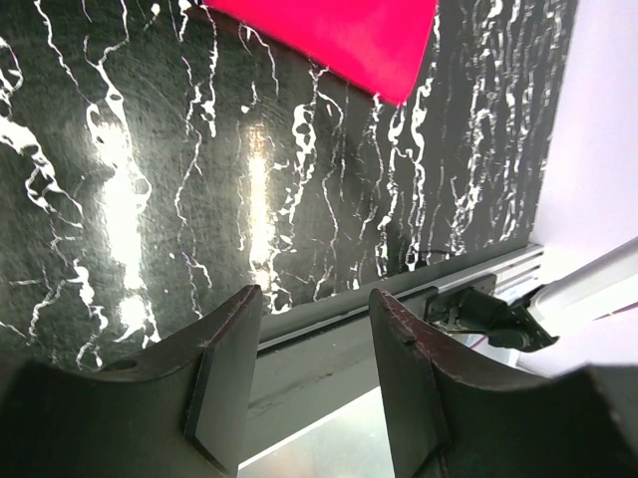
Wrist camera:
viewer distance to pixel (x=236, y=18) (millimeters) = 296
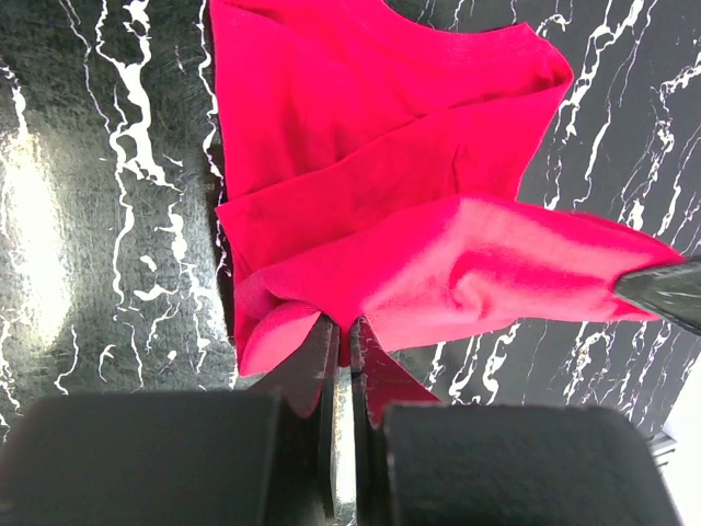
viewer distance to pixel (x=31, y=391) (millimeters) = 258
